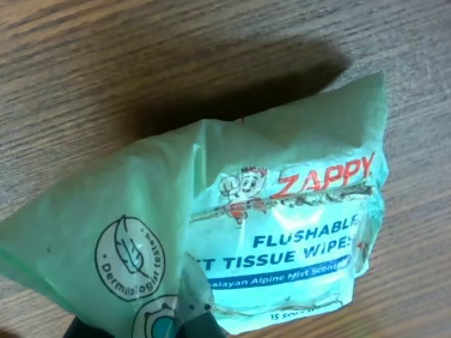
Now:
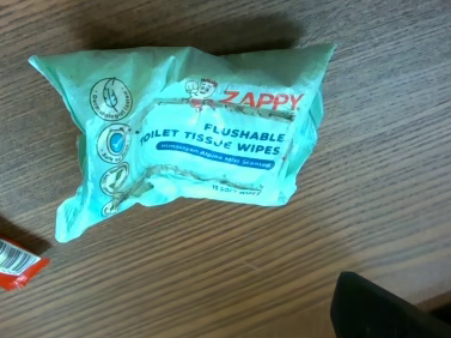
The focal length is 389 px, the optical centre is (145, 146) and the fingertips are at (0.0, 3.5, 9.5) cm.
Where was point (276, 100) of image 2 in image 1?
[347, 170]
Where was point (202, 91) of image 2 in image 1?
[245, 188]
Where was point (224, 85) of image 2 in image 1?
[276, 171]
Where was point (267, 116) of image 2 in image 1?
[339, 198]
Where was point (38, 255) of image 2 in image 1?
out of view
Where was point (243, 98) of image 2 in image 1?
[304, 182]
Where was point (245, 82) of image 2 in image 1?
[304, 156]
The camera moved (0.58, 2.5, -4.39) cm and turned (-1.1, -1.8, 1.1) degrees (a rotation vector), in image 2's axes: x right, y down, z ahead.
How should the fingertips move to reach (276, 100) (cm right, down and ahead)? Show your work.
Same point in image 1: (347, 170)
Lens distortion: small
Corrected for the turn = (347, 170) rotated by (1.1, 1.8, -1.1) degrees = (363, 159)
Disparity in x = 363 - 276 = 87 px
Pixels from centre = 363 - 145 = 218 px
Depth = (focal length * move right - pixels from centre * move ahead) / disparity = (389 * 0.58 - 218 * (-4.39)) / 87 = (225.62 - (-957.02)) / 87 = 1182.64 / 87 = 13.6 cm
Right of the camera = (x - centre x) * depth / focal length = (276 - 145) * 13.6 / 389 = 4.6 cm
Down from the camera = (y - centre y) * depth / focal length = (100 - 146) * 13.6 / 389 = -1.6 cm
Offset = (right, down, depth) - fingertips = (4.6, -1.6, 13.6) - (0.0, 3.5, 9.5) = (4.6, -5.1, 4.1) cm
Is that point where the fingertips would close? no
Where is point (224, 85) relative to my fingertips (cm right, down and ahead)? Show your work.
Same point in image 1: (276, 171)
Lens distortion: small
Corrected for the turn = (276, 171) rotated by (1.1, 1.8, -1.1) degrees = (290, 161)
Disparity in y = 161 - 85 = 76 px
Pixels from centre = 161 - 146 = 15 px
Depth = (focal length * move down - pixels from centre * move ahead) / disparity = (389 * 2.5 - 15 * (-4.39)) / 76 = (972.5 - (-65.85)) / 76 = 1038.35 / 76 = 13.7 cm
Right of the camera = (x - centre x) * depth / focal length = (224 - 145) * 13.7 / 389 = 2.8 cm
Down from the camera = (y - centre y) * depth / focal length = (85 - 146) * 13.7 / 389 = -2.1 cm
Offset = (right, down, depth) - fingertips = (2.8, -2.1, 13.7) - (0.0, 3.5, 9.5) = (2.8, -5.6, 4.2) cm
Is that point where the fingertips would close? no
